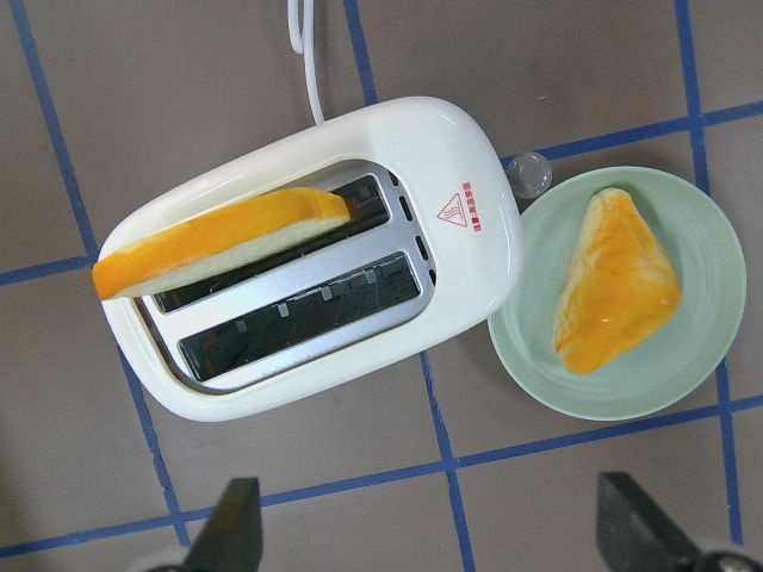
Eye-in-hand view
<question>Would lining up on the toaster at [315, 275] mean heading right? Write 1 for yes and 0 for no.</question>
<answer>0</answer>
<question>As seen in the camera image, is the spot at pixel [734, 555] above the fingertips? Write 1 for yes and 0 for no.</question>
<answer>0</answer>
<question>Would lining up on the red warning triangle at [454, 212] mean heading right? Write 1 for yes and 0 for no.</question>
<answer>1</answer>
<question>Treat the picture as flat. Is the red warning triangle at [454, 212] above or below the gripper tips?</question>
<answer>above</answer>
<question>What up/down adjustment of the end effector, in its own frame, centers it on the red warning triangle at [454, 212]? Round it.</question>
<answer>up: 8cm</answer>
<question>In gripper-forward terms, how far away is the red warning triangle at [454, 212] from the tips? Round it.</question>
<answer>12cm</answer>
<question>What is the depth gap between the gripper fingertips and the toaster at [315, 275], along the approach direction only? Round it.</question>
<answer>13cm</answer>
